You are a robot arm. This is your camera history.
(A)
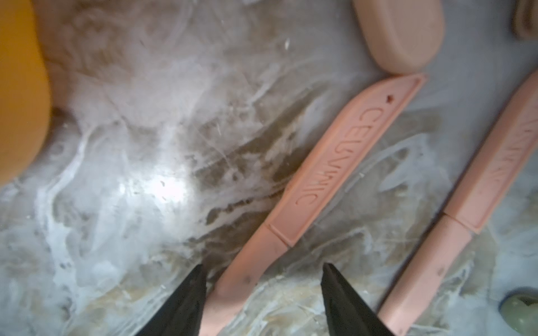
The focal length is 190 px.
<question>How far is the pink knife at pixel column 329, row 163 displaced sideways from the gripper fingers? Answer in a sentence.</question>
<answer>The lateral move that lines the hand up with the pink knife at pixel column 329, row 163 is 26 mm right.</answer>
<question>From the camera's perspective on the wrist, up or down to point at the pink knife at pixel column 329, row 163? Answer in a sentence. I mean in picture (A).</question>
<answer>In the gripper's camera frame, the direction toward the pink knife at pixel column 329, row 163 is up.</answer>
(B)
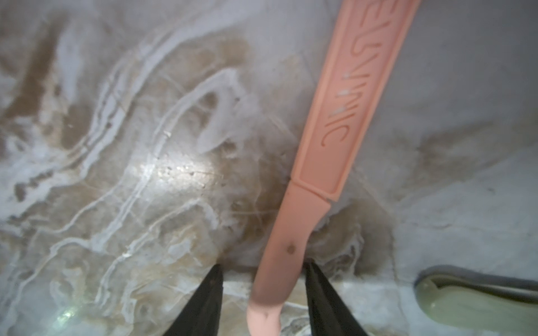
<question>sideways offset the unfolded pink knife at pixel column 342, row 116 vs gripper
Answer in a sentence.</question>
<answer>Compared with the fingertips, the unfolded pink knife at pixel column 342, row 116 sits off to the side by 25 mm right.</answer>
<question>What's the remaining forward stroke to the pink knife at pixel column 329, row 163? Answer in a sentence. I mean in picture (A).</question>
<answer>Counting only the direction the gripper points, the pink knife at pixel column 329, row 163 is ahead of the jaw tips by 9 mm.</answer>
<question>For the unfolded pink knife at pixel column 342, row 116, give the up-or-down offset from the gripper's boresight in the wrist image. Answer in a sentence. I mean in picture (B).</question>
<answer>The end-effector-frame vertical offset from the gripper line to the unfolded pink knife at pixel column 342, row 116 comes out to 74 mm up.</answer>
